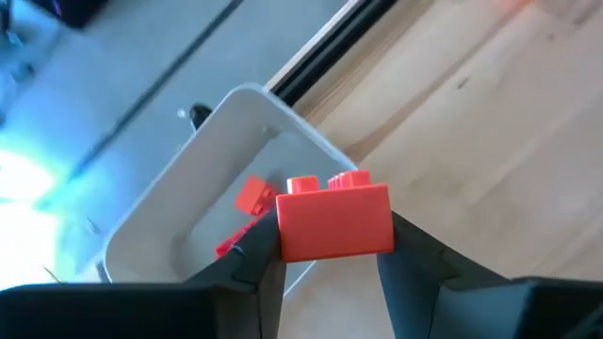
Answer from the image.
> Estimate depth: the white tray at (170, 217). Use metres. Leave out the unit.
0.289
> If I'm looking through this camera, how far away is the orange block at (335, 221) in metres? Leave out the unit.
0.086
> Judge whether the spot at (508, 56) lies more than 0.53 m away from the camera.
no
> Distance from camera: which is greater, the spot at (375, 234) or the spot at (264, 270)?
spot at (375, 234)
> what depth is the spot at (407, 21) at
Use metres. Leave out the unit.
0.294
